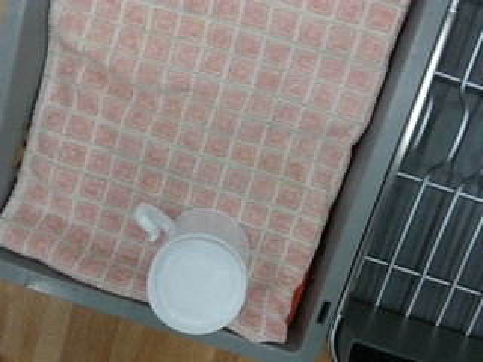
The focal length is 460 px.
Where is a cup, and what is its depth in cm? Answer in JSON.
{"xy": [196, 276], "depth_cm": 30.6}
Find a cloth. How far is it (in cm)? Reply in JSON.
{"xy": [230, 106], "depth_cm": 36.6}
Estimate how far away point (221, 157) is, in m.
0.368
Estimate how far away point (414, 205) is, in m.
0.425
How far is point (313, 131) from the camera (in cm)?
36.6
